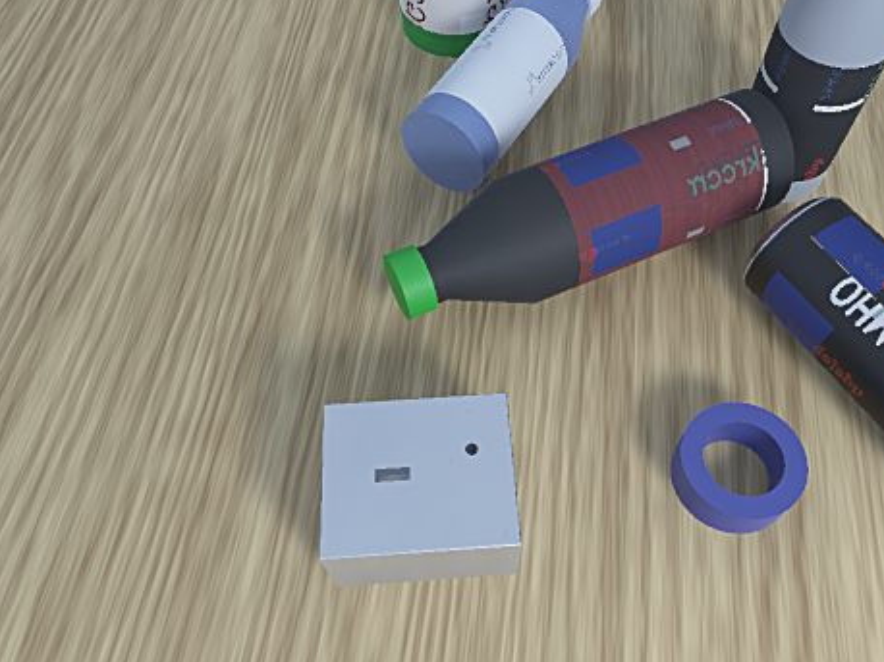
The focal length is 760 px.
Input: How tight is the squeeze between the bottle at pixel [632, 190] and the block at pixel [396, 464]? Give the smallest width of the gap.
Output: about 5 centimeters
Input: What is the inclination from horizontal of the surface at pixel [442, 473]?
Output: about 0 deg
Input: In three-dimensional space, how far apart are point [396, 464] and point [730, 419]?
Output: about 14 centimeters
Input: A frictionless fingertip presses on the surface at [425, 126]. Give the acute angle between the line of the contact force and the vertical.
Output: about 90 deg
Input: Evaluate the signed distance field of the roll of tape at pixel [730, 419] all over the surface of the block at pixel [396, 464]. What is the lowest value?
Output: about 7 centimeters
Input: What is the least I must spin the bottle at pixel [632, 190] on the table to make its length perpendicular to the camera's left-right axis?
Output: about 70 deg
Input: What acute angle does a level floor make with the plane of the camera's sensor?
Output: about 32 deg
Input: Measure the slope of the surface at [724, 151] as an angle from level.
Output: about 27 deg
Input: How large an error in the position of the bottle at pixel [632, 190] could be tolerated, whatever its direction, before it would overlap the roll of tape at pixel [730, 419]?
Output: about 8 centimeters
